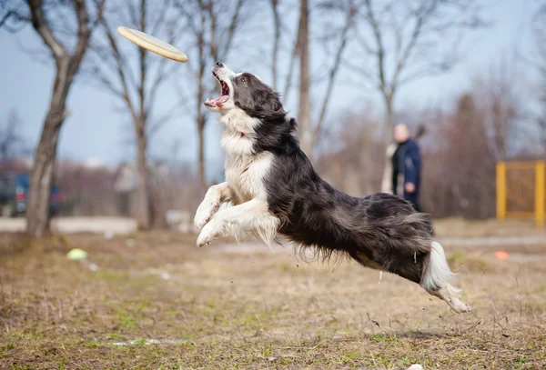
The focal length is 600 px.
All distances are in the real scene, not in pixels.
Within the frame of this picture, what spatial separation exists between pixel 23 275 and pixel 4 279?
261 millimetres

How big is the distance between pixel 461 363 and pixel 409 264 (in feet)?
4.10

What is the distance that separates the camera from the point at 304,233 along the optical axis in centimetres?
520

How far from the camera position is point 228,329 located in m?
6.02

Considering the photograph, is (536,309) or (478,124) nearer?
(536,309)

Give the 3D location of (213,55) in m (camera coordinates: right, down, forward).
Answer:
(-1.72, -3.72, 17.25)

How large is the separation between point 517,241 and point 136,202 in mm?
11143

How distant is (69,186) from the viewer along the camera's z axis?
36.8m

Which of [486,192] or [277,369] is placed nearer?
[277,369]

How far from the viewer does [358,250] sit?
5.25 meters

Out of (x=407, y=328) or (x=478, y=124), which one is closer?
(x=407, y=328)

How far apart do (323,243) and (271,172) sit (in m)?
0.79

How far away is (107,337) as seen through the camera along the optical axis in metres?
5.55

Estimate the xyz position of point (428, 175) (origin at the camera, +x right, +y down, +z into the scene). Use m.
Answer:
(7.76, -0.50, 29.92)

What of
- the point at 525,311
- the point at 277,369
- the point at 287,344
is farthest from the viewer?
the point at 525,311

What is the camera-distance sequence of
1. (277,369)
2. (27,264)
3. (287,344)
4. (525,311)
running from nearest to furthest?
1. (277,369)
2. (287,344)
3. (525,311)
4. (27,264)

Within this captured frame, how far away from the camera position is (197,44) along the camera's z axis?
682 inches

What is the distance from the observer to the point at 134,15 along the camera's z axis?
17969 millimetres

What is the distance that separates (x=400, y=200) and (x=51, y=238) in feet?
27.3

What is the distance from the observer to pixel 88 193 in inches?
1404

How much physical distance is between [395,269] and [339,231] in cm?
64

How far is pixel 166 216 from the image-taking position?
62.8ft

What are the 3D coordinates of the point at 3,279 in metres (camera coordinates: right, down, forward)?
(-3.80, 1.33, 8.42)
